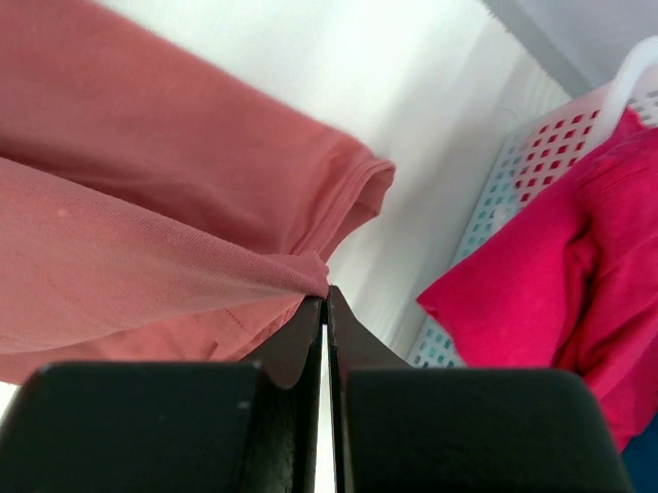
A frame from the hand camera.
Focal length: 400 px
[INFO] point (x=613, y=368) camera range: 18.1 centimeters
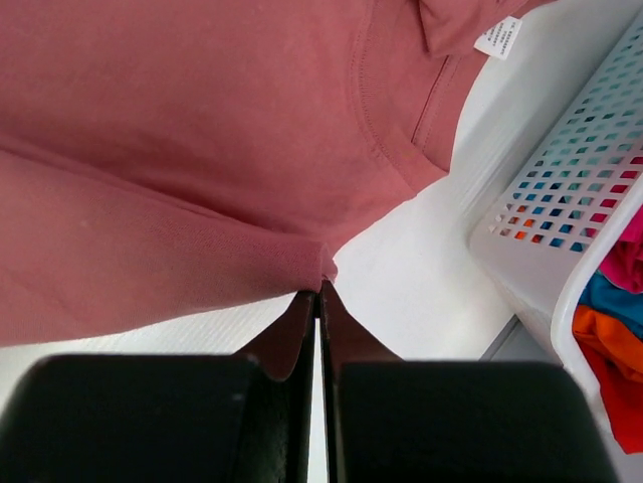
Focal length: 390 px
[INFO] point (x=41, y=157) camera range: 16.7 centimeters
